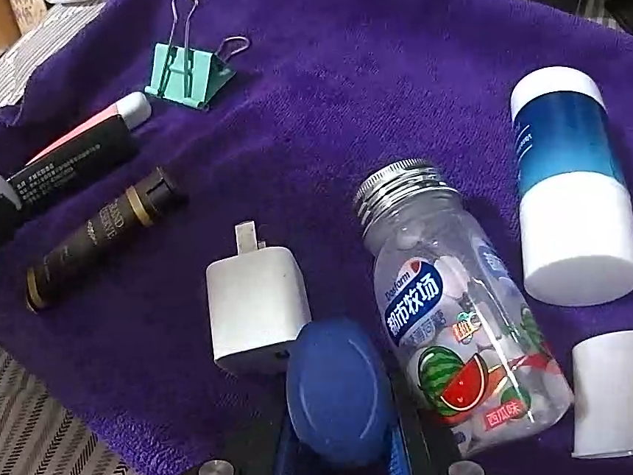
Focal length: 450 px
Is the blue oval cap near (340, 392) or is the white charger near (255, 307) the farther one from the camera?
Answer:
the white charger
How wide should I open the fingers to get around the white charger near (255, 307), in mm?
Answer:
27mm
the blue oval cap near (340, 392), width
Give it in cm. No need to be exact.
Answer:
2cm
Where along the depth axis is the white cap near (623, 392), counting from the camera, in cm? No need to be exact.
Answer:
9cm
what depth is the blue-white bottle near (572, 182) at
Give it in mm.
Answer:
113mm
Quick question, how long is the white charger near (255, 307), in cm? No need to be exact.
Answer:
4cm
